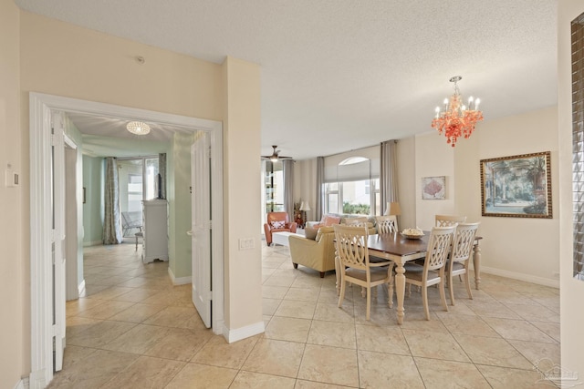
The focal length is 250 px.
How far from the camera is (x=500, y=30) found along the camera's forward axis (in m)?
2.01

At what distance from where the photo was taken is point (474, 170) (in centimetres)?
456

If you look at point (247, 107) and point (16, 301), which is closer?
point (16, 301)

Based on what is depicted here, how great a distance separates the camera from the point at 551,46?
223cm

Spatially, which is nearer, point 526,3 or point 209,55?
point 526,3

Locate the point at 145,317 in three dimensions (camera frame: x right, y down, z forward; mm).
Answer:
(-1671, 1405, 2865)

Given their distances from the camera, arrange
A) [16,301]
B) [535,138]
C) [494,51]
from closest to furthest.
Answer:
[16,301] < [494,51] < [535,138]

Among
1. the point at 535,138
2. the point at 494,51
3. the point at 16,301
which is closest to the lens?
the point at 16,301

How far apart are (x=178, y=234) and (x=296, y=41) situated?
10.8 ft

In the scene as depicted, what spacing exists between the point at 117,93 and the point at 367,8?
2.05 m

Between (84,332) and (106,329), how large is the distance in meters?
0.19

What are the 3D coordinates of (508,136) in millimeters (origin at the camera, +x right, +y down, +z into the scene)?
(3586, -966, 4156)

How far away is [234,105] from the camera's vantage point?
239 cm

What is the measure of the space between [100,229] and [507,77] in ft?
31.0

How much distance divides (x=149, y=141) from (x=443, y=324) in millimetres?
5973

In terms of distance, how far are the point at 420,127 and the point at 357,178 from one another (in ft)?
8.50

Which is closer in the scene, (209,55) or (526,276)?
(209,55)

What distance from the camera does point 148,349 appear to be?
89.2 inches

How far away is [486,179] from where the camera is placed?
4.39m

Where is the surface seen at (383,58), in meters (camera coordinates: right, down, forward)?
(0.88, -1.31, 2.41)

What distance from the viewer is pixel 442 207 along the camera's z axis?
496 centimetres

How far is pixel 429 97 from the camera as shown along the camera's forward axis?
134 inches

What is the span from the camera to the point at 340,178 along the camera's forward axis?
7.78 meters
